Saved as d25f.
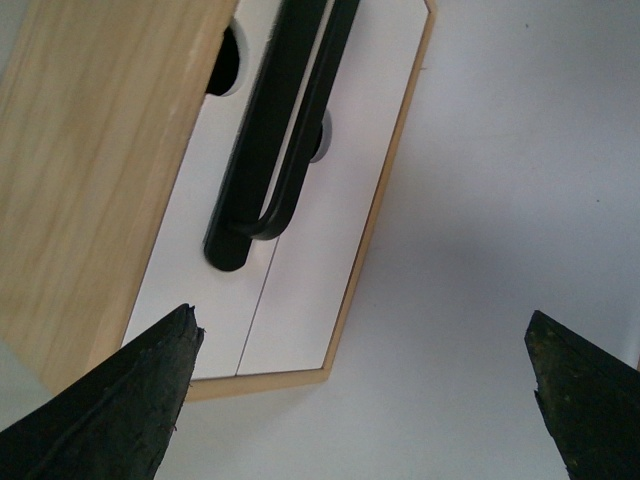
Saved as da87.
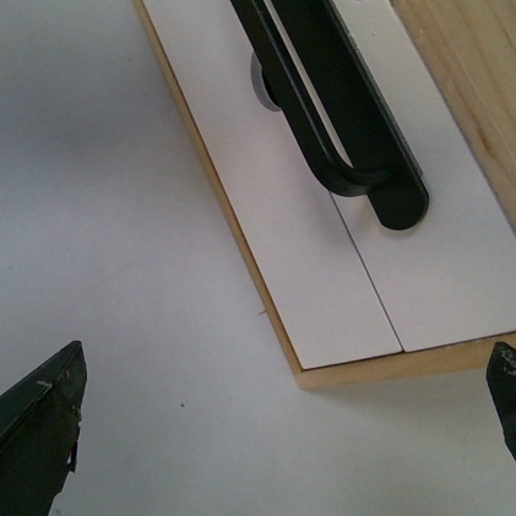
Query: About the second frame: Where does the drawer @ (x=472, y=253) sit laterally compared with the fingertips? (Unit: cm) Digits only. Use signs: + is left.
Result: -8.1
